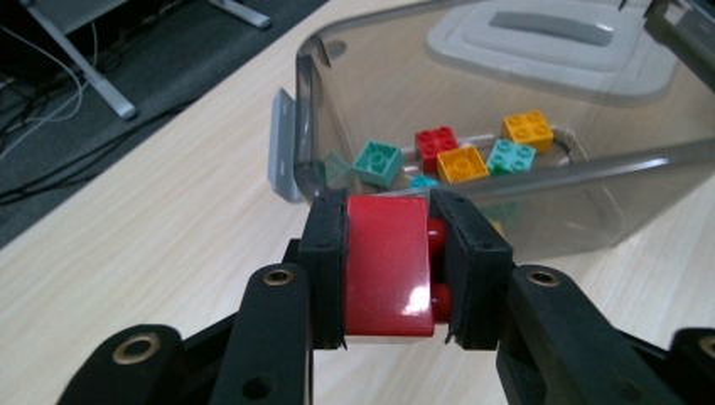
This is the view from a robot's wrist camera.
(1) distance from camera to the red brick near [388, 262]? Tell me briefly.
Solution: Maybe 3.5 in.
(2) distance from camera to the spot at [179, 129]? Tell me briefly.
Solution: Maybe 16.8 in.
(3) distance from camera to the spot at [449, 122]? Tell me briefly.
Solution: Maybe 12.8 in.
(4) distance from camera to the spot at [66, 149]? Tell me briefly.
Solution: Maybe 57.5 in.
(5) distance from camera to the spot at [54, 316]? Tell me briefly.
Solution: Maybe 12.2 in.
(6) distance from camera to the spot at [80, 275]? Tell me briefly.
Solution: Maybe 13.0 in.
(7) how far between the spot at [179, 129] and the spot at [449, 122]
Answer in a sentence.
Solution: The distance is about 12.1 in.
